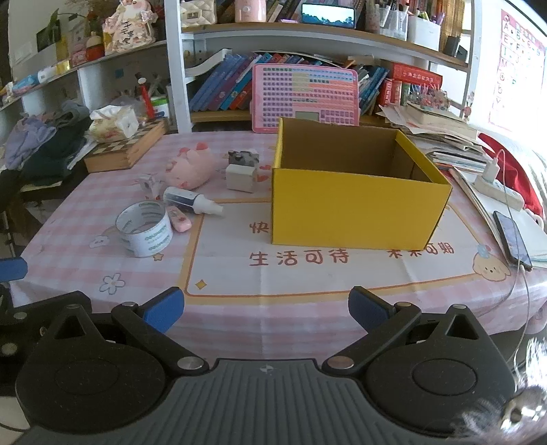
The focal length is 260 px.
Comparing the phone located at (316,14) and the tape roll, the smaller distance from the camera belongs to the tape roll.
The white block located at (240,176) is roughly 56mm across.
The phone located at (316,14) lies at a distance from the white block located at (240,176) of about 557mm.
